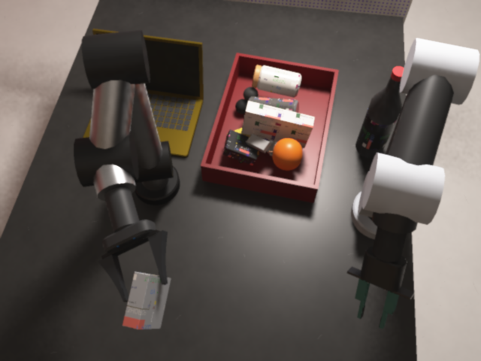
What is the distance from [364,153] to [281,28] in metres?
0.535

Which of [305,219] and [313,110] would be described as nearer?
[305,219]

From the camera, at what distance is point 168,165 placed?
115.8cm

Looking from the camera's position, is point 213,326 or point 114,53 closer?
point 114,53

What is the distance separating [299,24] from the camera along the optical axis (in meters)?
1.602

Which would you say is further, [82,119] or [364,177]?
[82,119]

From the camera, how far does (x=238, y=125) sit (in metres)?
1.394

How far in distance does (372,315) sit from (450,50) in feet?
1.962

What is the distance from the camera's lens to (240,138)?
1.306 m

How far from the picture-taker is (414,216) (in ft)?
2.776

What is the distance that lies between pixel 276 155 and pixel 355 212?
0.790 ft

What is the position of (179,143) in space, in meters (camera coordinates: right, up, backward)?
(-0.167, 0.103, -1.352)

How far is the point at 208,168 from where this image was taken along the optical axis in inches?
48.89

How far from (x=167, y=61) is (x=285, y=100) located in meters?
0.344

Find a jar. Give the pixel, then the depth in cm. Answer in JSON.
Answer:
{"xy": [276, 80], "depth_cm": 133.3}

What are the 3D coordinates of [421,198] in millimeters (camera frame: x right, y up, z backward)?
(303, -30, -823)

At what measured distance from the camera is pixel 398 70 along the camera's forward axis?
1.102 metres

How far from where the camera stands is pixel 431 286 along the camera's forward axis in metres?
1.877
